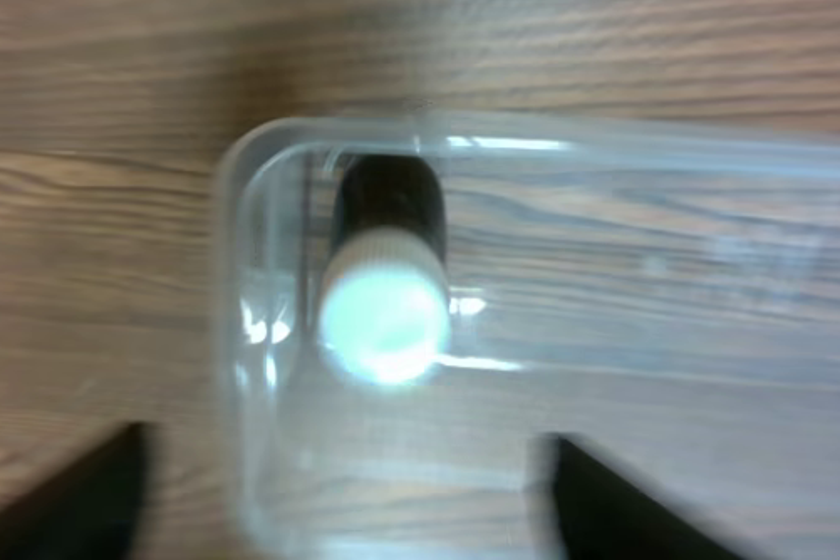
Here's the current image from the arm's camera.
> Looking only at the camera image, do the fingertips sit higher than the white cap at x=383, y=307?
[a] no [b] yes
a
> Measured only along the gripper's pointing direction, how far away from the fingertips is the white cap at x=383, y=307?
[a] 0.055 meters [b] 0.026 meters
b
